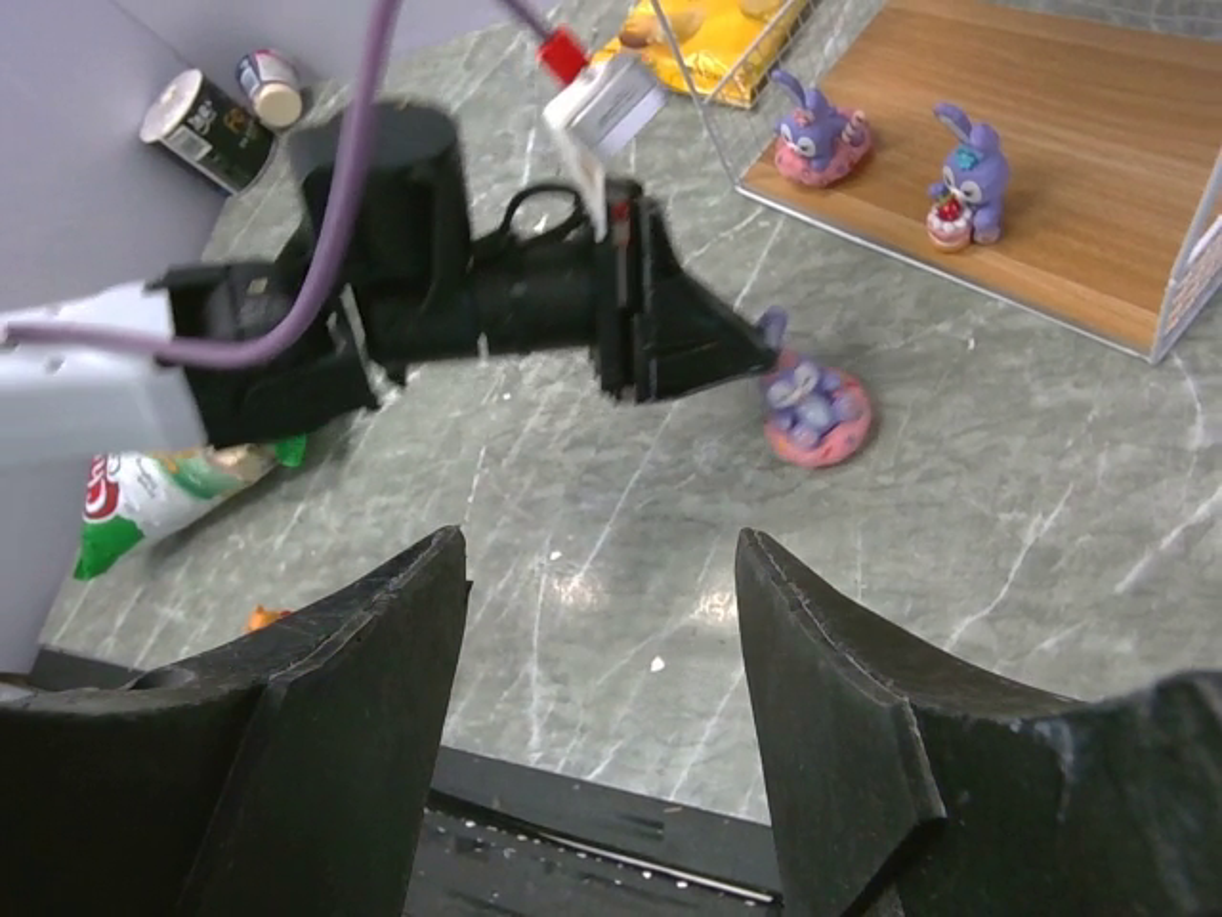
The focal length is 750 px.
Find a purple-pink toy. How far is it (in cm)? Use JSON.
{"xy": [825, 138], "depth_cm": 47.2}
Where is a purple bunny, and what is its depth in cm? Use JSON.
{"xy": [974, 170], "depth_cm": 40.6}
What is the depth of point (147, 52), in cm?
87.3
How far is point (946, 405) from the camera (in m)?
0.431
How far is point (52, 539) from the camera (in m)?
0.780
